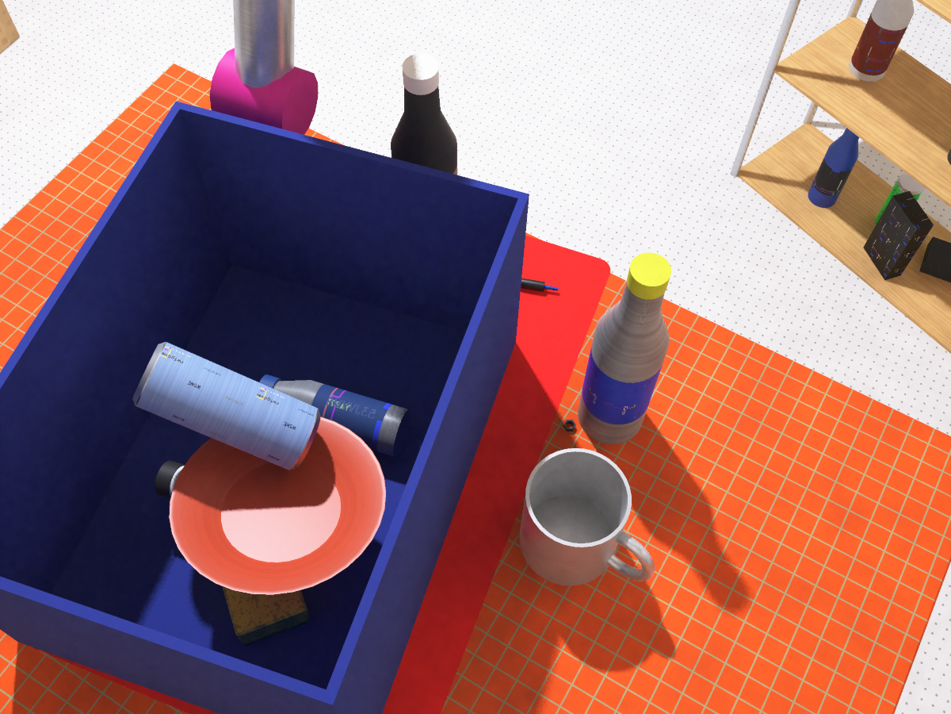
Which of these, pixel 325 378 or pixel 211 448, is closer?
pixel 211 448

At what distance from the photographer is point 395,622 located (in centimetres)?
74.0

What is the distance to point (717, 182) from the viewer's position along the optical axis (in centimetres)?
217.9

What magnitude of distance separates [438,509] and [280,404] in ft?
0.478

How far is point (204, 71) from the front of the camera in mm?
2325

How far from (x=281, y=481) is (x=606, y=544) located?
260 mm

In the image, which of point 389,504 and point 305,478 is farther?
point 389,504

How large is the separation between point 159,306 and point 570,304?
0.384 metres

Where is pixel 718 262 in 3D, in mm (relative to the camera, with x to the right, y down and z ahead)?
(493, -191, 2074)

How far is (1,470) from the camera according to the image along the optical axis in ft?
2.376

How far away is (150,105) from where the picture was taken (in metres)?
1.125

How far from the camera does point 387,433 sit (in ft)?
2.886

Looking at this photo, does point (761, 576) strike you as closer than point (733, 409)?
Yes

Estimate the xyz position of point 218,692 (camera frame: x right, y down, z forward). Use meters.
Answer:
(-0.177, 0.231, 0.705)

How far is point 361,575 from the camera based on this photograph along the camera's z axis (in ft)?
2.810

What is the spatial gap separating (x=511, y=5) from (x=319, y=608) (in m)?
1.927

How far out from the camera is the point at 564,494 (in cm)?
89.3
